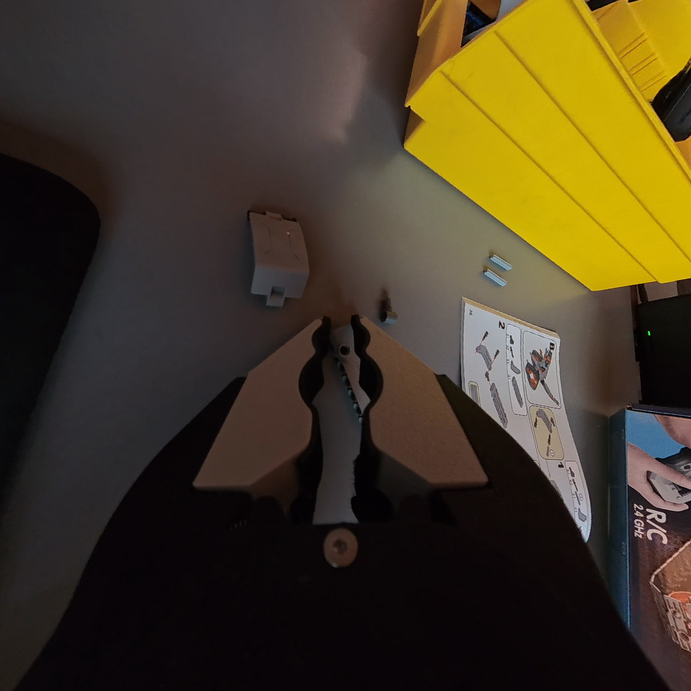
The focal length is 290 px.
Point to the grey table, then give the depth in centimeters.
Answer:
(168,149), 12.9 centimeters

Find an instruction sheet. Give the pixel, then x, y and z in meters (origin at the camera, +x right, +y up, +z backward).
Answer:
[523, 392], at (0.139, -0.037, -0.226)

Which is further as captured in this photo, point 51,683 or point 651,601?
point 651,601

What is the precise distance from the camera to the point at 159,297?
4.74 inches

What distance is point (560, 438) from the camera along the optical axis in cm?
23.1

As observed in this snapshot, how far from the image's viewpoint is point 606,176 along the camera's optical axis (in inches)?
7.15

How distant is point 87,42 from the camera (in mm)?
120

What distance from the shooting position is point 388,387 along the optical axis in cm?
9.0

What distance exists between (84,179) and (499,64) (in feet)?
0.632

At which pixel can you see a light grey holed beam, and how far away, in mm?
(346, 358), 158 mm

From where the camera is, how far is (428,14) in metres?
0.184

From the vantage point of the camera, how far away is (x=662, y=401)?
339mm

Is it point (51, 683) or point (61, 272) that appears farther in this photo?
point (61, 272)

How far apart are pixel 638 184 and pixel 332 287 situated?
0.202m

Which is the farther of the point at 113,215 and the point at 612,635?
the point at 113,215

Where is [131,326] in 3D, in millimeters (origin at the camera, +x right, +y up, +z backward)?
(-85, 7, -115)

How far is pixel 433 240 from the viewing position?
0.206m

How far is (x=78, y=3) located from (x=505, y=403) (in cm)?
30.6

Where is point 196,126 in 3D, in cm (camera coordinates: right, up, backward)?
(-7.0, 10.3, -13.7)

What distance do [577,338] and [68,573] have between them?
0.380 metres
